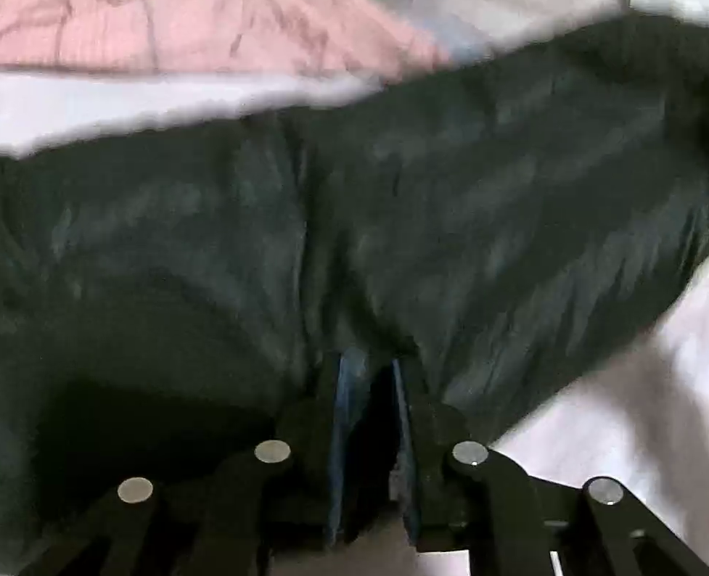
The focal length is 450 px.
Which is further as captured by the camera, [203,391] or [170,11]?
[170,11]

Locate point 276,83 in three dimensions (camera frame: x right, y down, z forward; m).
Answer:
(-0.095, -0.243, 0.486)

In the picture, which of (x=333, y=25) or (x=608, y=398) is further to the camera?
(x=333, y=25)

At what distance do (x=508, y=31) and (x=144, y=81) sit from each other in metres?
0.712

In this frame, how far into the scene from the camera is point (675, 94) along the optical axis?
0.146 meters

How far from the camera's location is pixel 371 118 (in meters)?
0.170

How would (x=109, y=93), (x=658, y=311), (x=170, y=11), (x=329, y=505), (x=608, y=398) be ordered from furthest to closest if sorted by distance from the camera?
1. (x=170, y=11)
2. (x=109, y=93)
3. (x=608, y=398)
4. (x=658, y=311)
5. (x=329, y=505)

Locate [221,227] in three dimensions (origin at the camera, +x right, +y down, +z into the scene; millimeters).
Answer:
(-46, -20, 148)

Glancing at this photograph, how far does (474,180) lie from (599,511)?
0.394 ft

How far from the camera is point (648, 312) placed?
14.3cm

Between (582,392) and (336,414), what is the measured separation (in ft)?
0.598

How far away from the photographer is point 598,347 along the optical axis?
0.139 meters

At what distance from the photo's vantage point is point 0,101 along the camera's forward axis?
0.303m

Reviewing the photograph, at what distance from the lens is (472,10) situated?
83.1 centimetres

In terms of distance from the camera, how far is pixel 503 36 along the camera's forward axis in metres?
0.753

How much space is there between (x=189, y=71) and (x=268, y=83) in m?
0.097

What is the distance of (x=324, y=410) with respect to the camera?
0.090 meters

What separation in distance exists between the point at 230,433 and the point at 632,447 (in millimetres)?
201

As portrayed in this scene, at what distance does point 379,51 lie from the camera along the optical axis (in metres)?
0.592

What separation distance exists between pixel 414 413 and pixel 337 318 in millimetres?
49

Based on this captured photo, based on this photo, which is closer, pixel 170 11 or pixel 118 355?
pixel 118 355

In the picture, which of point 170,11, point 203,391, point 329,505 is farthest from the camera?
point 170,11

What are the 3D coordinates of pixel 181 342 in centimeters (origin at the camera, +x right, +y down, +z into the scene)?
(-5.1, 1.7, 12.3)
